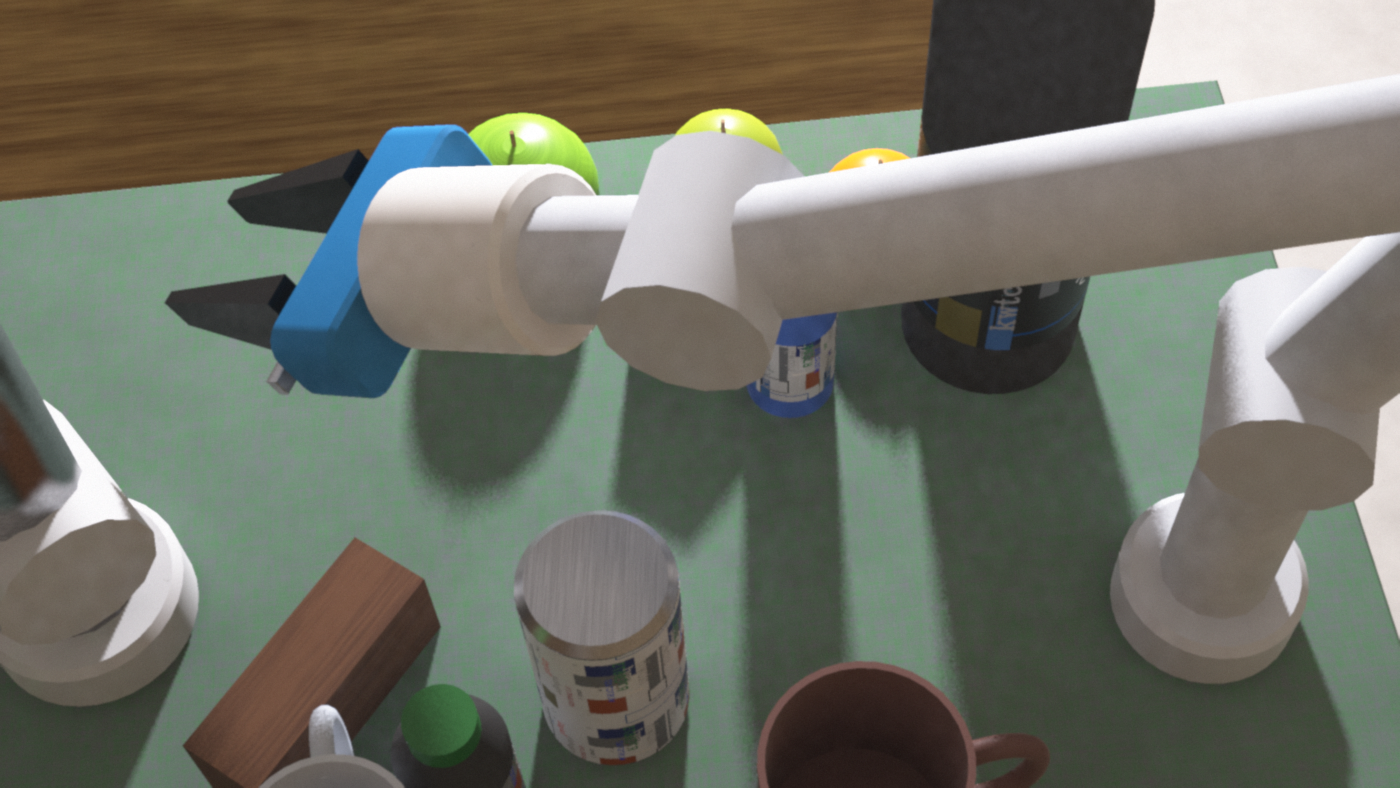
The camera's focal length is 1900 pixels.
For this image, is the bottle at pixel [453, 743] less than 38 cm away from the camera?
A) Yes B) No
B
For this image, is the can at pixel [605, 635] less than 100 cm away from the camera?
A) Yes B) No
A
For this image, is pixel [622, 293] less than 100 cm away from the camera?
A) Yes B) No
A
For this image, is the block at pixel [318, 668] less than 200 cm away from the camera?
A) No B) Yes
B
For this image, is pixel [41, 736] less than 100 cm away from the camera?
A) No B) Yes
B
For this image, is pixel [447, 274] less than 200 cm away from the camera?
A) Yes B) No
A
Could you figure out which of pixel [110, 396] and pixel [784, 770] is farther away?
A) pixel [110, 396] B) pixel [784, 770]
A
